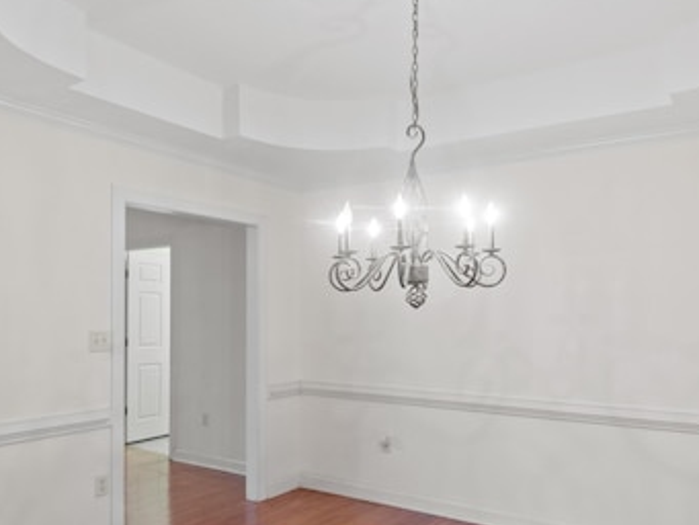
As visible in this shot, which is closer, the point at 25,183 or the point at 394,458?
the point at 25,183

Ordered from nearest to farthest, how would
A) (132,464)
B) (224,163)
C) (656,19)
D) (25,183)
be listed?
(656,19)
(25,183)
(224,163)
(132,464)

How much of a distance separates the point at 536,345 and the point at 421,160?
58.2 inches

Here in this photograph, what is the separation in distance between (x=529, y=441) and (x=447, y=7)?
8.51 ft

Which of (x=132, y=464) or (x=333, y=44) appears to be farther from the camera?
(x=132, y=464)

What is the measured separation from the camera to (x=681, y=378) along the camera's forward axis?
124 inches

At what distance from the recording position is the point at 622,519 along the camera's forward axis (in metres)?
3.28

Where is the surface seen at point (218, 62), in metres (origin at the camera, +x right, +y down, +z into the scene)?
(-0.70, -1.09, 3.43)

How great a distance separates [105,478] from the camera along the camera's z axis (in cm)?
349

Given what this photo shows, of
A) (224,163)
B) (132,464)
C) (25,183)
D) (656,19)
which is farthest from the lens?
(132,464)

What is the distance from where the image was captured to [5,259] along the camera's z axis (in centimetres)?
318

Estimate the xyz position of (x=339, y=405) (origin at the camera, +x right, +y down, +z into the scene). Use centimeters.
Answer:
(-6, 114, 461)

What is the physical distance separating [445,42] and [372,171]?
4.68ft

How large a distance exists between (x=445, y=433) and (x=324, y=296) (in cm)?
145

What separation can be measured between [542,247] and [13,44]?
293 cm

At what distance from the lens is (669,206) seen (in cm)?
328

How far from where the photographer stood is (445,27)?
9.52ft

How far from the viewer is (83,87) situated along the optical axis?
3101 millimetres

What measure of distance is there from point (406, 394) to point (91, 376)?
2.06 metres

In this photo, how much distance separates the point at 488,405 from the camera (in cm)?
383

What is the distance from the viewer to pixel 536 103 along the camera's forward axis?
3.45 metres

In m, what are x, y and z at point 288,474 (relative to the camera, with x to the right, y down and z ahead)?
(-0.47, 1.69, 4.63)

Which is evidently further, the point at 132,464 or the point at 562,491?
the point at 132,464
